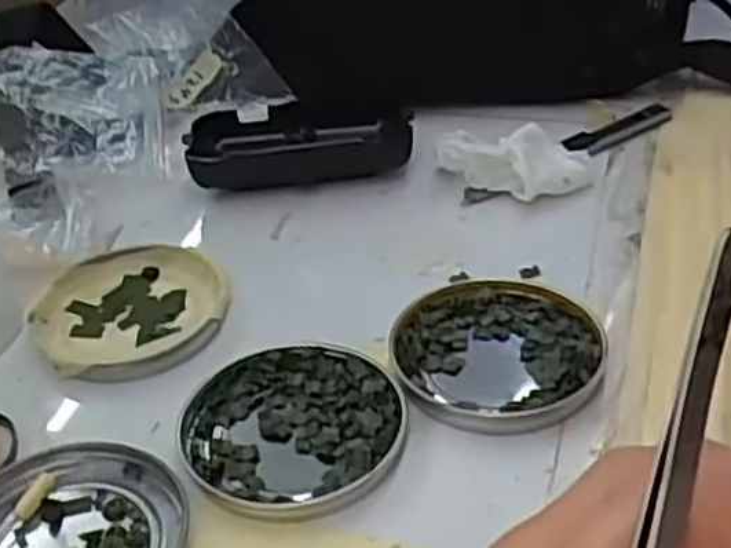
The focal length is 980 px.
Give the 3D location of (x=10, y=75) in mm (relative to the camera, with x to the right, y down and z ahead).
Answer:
(-193, -108, 527)

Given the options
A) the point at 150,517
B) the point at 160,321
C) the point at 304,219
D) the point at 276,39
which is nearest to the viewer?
the point at 150,517

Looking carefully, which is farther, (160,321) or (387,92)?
(387,92)

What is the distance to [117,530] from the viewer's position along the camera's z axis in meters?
0.317

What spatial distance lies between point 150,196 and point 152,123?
2.25 inches

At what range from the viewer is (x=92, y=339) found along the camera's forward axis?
0.402 metres

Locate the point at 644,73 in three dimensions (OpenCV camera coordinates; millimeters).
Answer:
(156, -112, 548)

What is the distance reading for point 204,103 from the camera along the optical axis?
0.559 m

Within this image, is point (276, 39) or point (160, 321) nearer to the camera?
point (160, 321)

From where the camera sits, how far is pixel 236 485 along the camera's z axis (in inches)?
13.05

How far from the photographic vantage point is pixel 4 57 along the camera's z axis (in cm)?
53.4

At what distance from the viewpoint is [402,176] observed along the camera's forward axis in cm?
49.1

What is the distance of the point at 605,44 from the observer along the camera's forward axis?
20.90 inches

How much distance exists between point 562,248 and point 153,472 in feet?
0.662

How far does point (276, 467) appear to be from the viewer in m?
0.338

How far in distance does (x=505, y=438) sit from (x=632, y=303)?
0.090 metres

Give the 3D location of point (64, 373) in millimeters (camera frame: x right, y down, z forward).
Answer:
(-118, 39, 382)

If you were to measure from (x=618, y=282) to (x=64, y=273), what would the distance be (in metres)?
0.238

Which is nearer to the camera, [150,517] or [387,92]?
[150,517]

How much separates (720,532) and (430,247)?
0.286 meters

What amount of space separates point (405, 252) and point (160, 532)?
0.577 feet

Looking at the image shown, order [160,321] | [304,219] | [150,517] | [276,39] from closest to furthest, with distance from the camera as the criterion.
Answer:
[150,517]
[160,321]
[304,219]
[276,39]

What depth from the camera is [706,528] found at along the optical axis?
0.522ft
